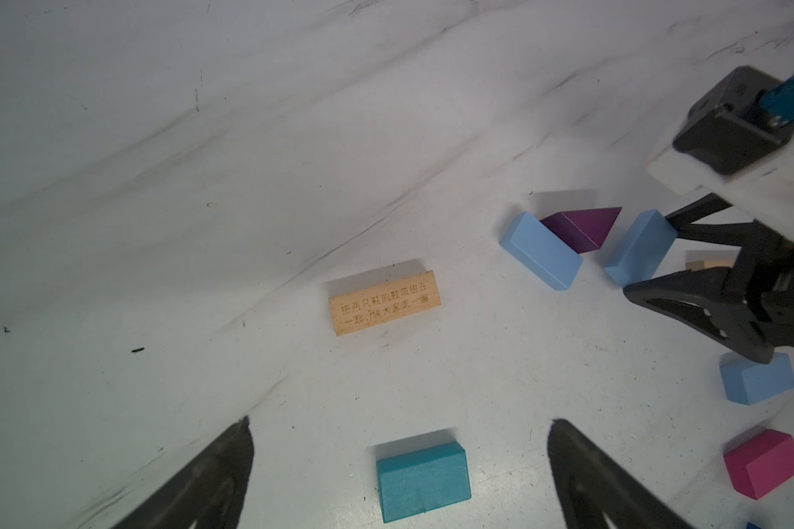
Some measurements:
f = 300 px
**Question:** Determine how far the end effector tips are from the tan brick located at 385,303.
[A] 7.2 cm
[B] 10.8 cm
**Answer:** [B]

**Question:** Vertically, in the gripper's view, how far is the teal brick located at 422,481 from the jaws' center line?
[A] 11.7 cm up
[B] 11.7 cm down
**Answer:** [B]

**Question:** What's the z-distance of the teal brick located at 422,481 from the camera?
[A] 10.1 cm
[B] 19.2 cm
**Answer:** [B]

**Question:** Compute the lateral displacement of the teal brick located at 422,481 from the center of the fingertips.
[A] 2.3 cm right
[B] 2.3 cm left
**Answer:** [A]

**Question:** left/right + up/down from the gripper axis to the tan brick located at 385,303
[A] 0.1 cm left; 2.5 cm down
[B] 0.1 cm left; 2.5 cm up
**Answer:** [A]

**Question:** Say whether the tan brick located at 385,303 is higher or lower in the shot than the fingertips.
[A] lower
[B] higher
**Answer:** [B]

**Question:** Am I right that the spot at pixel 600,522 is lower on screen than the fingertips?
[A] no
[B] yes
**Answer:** [B]

